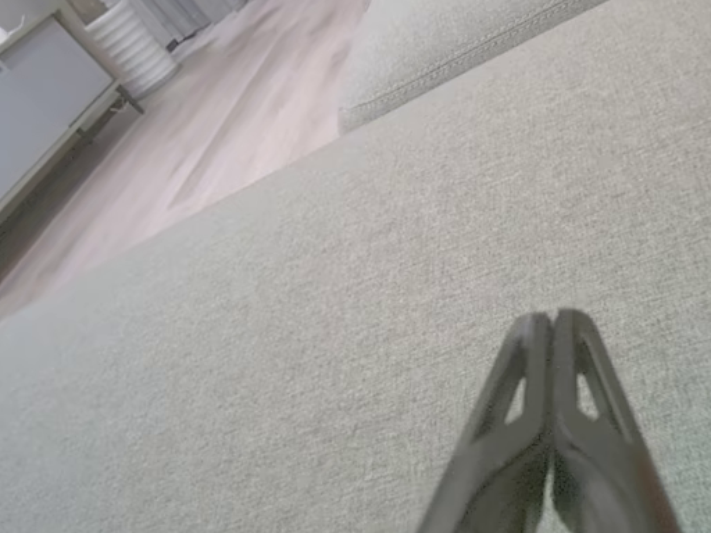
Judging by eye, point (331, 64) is 214 centimeters from the camera.
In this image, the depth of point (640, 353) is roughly 18 centimeters.
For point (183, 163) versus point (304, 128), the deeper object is point (183, 163).
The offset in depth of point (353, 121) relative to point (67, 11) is -252 centimeters.
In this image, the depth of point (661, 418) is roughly 16 centimeters.
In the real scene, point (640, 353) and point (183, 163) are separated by 218 centimeters, point to point.
